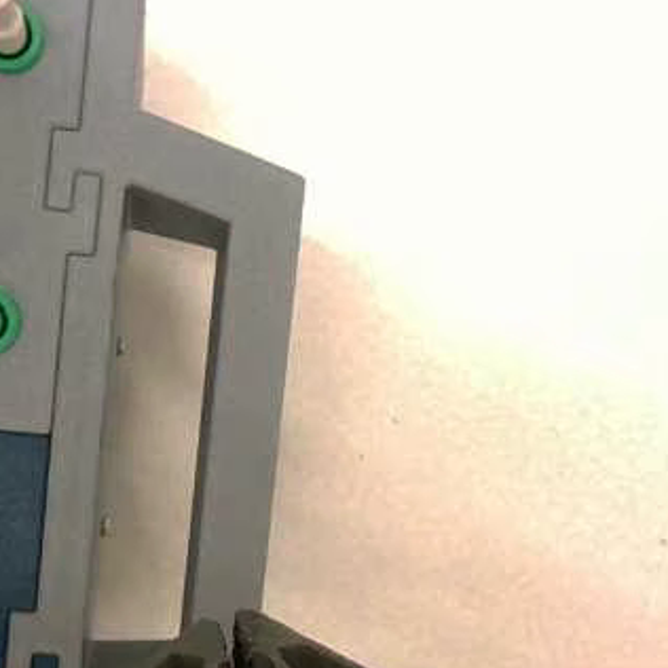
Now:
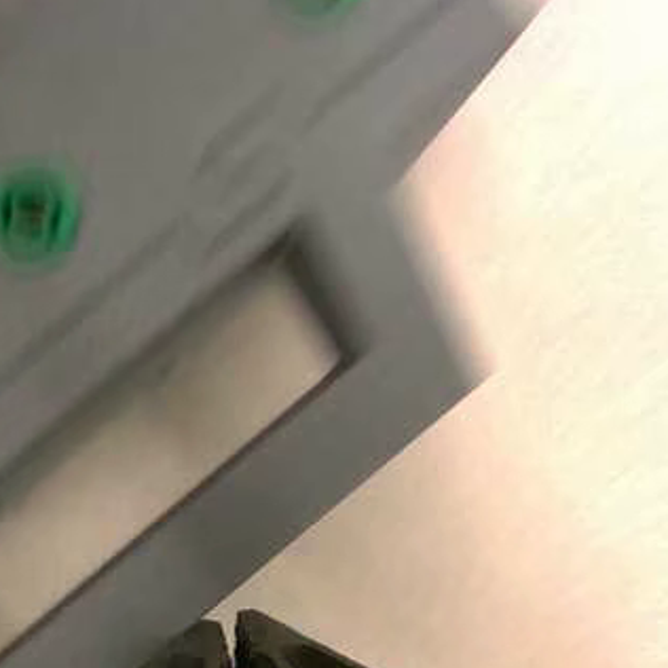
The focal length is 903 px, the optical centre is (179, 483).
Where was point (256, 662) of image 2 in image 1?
on the gripper
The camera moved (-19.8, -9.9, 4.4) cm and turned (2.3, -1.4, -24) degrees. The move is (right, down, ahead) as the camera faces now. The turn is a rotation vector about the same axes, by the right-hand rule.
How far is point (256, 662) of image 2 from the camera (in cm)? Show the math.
In image 1: it moves with the camera, so can't triangulate
Estimated depth ≈ 12.2 cm
